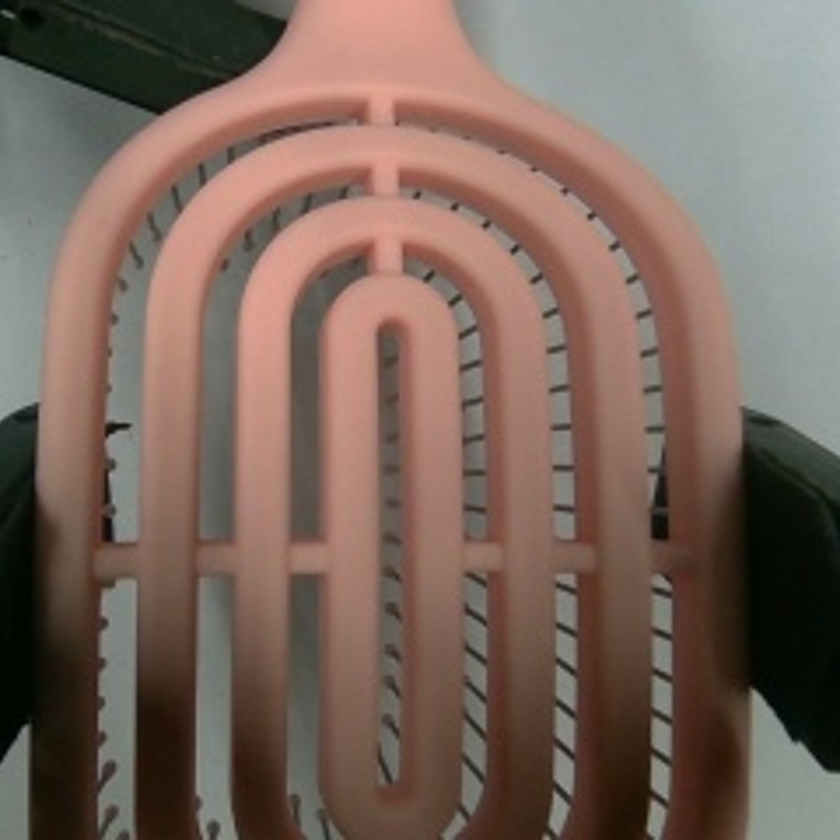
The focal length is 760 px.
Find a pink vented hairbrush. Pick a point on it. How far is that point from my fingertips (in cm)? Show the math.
Where the fingertips would meet: at (381, 463), depth ≈ 11.2 cm
Pink vented hairbrush: at (365, 516), depth ≈ 7.2 cm
Ahead = object depth − fingertip depth = 7.2 − 11.2 = -4.0 cm
Right of the fingertips ≈ -0.5 cm
Down from the fingertips ≈ 0.3 cm
Total distance = √(ahead² + right² + down²) = √((-4.0)² + (-0.5)² + 0.3²) = 4.0 cm
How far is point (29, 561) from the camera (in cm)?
7.4
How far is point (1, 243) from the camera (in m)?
0.133
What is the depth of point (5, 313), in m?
0.134
